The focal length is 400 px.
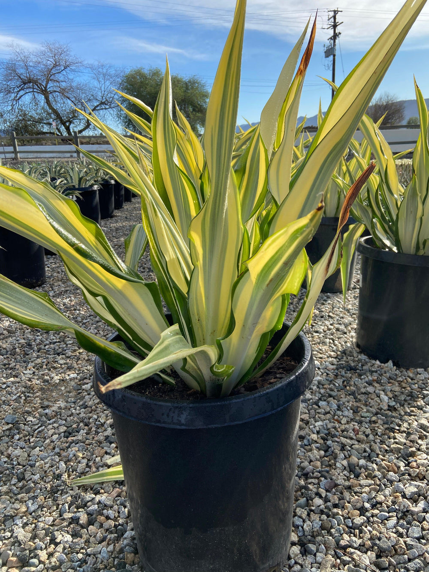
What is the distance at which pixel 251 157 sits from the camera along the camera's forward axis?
740mm

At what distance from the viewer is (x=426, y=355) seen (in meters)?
1.48

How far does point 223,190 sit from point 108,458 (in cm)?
87

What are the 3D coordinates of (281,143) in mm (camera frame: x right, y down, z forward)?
(97, -206, 583)

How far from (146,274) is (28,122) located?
20.1 meters

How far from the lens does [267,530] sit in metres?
0.71

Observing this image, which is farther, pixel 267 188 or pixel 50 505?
pixel 50 505

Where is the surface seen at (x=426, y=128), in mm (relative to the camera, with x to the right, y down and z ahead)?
(700, -520, 1331)

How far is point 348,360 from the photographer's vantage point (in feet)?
5.19

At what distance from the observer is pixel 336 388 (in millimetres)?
1391

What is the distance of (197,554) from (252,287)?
48cm

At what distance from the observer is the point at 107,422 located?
124 cm

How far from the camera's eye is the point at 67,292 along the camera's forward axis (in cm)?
241

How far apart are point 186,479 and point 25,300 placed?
0.37 meters

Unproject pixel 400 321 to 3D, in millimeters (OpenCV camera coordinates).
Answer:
(680, 129, 1477)

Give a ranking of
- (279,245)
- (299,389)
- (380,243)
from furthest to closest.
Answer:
(380,243), (299,389), (279,245)

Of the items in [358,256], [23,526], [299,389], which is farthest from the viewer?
[358,256]

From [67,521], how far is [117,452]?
0.76 feet

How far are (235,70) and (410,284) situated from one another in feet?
3.87

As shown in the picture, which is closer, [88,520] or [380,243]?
[88,520]

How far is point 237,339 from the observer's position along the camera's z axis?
1.95 feet

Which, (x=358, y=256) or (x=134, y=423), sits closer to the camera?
(x=134, y=423)

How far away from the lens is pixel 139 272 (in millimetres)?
2832
